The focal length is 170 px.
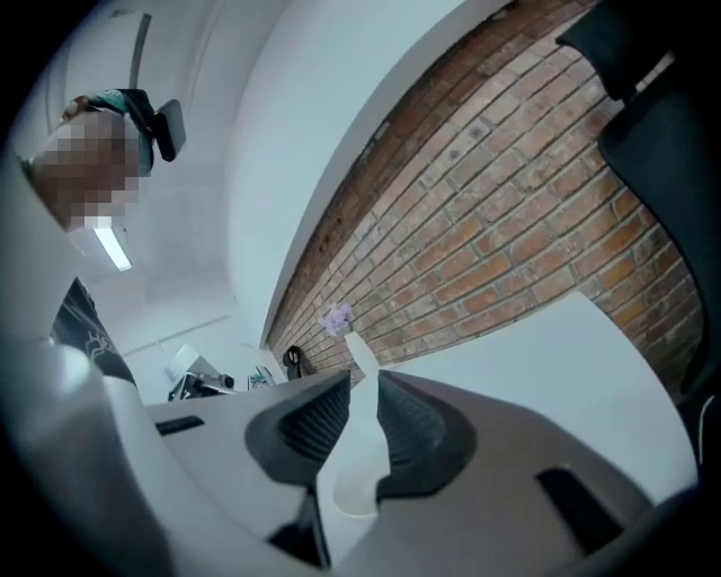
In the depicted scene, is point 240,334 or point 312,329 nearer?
point 312,329

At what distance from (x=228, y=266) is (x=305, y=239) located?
2531 millimetres

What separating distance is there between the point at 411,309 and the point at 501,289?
0.294m

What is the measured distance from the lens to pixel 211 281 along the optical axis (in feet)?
8.185

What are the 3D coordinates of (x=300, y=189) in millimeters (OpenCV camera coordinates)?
(-242, -380, 588)

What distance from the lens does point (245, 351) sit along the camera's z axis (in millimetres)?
2329

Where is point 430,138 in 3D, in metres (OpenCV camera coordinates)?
(0.195, -0.428, 0.375)

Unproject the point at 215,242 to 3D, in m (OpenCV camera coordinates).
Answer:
(-2.401, -0.733, 2.235)

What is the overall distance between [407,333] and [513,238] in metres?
0.462

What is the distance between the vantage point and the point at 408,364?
0.617 metres

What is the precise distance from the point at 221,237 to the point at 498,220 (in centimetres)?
329.2

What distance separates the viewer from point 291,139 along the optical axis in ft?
1.782

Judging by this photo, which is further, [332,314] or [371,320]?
[371,320]

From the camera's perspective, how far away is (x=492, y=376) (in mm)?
276

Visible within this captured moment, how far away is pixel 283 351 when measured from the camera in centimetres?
191.9

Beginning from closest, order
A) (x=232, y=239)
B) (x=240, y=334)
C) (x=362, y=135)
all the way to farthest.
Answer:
(x=362, y=135)
(x=232, y=239)
(x=240, y=334)

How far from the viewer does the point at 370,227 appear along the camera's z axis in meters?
0.608

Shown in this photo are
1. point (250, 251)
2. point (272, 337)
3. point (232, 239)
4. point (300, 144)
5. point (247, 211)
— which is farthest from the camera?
point (272, 337)

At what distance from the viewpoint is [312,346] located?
1254mm

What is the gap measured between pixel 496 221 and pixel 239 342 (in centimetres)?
324.8

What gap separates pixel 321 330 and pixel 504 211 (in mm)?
1079

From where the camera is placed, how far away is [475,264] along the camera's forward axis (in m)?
0.410

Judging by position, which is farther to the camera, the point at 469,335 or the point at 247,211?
the point at 247,211
